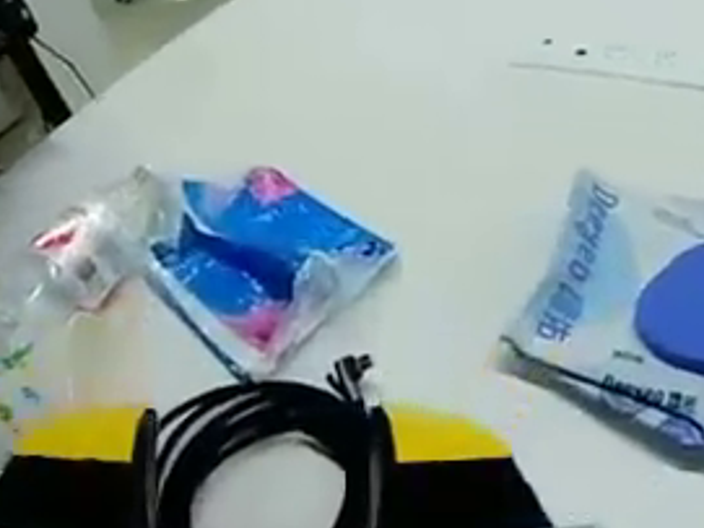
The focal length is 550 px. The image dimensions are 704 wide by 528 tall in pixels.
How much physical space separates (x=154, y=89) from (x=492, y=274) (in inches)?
17.46

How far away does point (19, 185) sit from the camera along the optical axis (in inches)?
18.92

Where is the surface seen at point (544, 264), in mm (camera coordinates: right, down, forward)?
(99, 3, 270)

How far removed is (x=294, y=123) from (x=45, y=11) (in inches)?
66.61

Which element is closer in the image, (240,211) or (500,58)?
(240,211)

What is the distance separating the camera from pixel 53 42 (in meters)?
1.605

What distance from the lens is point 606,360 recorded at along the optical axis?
21.0cm

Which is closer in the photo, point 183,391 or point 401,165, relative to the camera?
point 183,391

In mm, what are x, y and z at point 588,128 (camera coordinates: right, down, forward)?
(157, -80, 327)

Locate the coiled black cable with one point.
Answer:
(261,492)

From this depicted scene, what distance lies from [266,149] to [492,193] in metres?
0.181

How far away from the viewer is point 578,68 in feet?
1.223

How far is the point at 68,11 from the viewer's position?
63.99 inches

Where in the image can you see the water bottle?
[66,279]

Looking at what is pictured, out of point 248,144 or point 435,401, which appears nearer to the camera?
point 435,401

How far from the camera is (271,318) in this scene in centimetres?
27.6

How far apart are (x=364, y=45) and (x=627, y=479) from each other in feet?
1.413

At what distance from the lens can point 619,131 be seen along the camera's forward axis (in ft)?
1.037

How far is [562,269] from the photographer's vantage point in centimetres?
23.5
